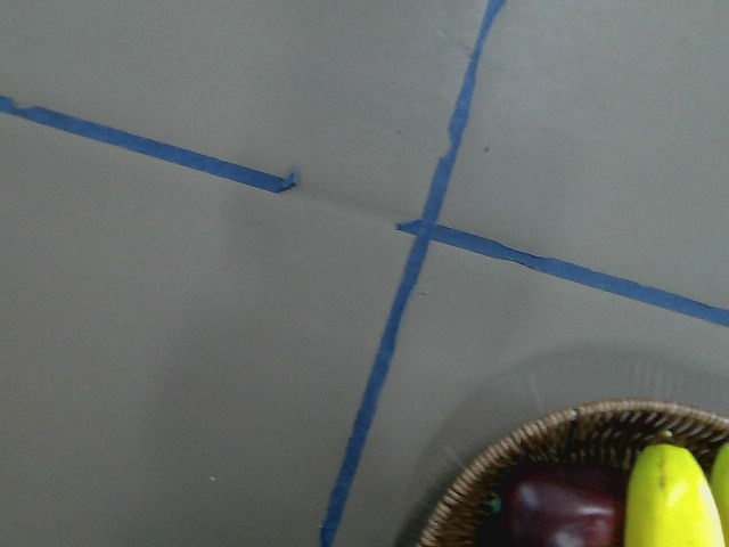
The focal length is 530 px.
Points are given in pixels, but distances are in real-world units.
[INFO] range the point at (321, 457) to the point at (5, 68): 31.2cm.
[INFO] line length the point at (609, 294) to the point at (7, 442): 37.9cm.
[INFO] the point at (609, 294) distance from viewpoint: 31.6cm.
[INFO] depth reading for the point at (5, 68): 32.8cm.
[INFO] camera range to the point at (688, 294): 31.5cm.
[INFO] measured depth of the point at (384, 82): 32.2cm.
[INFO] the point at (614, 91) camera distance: 31.9cm.
